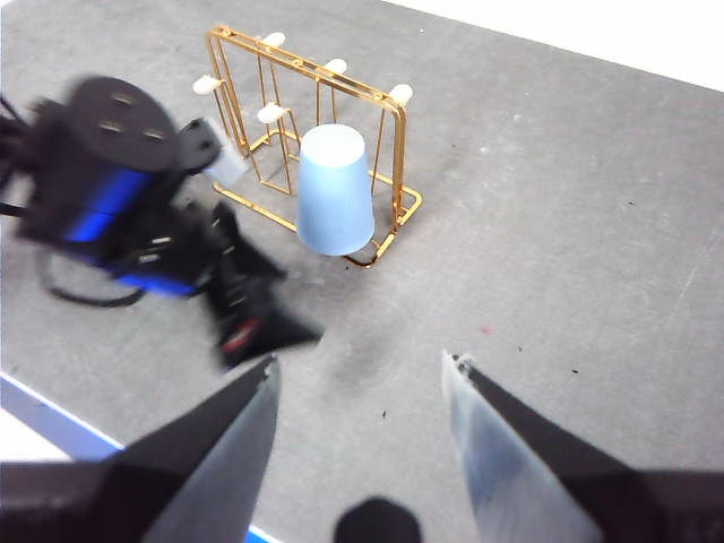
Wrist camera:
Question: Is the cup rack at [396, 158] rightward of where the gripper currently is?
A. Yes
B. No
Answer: A

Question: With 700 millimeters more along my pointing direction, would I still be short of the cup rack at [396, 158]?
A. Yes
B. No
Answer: B

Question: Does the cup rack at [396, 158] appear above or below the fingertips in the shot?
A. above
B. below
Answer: A

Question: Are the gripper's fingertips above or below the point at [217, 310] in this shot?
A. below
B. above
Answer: A

